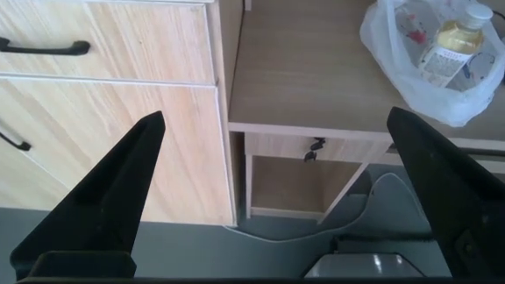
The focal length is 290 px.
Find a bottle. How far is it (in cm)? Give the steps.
Position in the image: (455, 46)
Edges: (440, 28), (471, 56)
Apparent span = sqrt((471 - 440)^2 + (56 - 28)^2) = 42 px
Actual span ≈ 6.4 cm
Distance = focal length * actual span / apparent span = 290 * 6.4 / 42 = 44.2 cm
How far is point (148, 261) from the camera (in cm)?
105.8
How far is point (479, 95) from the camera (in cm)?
41.2
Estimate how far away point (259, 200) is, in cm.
105.9
